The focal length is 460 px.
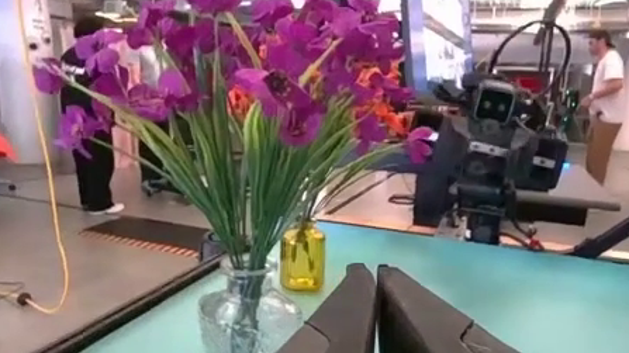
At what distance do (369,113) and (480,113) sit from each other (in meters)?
0.287

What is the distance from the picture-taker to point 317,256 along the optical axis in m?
0.610

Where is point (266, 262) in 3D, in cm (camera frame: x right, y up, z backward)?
(-3.8, -7.0, -36.7)

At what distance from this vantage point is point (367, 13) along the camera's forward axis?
0.293 m

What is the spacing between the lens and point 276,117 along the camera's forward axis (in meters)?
0.296

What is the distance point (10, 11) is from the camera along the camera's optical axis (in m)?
4.818

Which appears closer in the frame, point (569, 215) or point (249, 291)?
point (249, 291)

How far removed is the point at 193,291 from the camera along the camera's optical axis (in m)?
0.596

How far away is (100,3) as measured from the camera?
5246mm

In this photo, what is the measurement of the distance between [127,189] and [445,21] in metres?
4.134

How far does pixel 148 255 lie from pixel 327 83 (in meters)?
2.977

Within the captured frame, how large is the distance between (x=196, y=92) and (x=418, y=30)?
899mm

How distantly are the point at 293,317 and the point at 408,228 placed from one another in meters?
0.525

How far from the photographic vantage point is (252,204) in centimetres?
33.7

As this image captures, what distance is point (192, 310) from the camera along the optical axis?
54.4 cm

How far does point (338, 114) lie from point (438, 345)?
27.7 centimetres

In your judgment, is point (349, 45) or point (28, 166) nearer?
point (349, 45)

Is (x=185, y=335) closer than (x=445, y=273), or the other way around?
(x=185, y=335)

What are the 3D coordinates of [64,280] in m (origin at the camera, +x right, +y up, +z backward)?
(-1.422, -0.594, -2.604)

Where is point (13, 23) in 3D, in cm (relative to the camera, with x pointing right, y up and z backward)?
(-305.7, 155.1, -483.6)

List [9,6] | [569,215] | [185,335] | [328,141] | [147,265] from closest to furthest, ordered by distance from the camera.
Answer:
1. [328,141]
2. [185,335]
3. [569,215]
4. [147,265]
5. [9,6]

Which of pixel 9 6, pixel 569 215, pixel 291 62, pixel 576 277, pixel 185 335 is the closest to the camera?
pixel 291 62

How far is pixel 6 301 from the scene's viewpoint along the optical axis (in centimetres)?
234.8
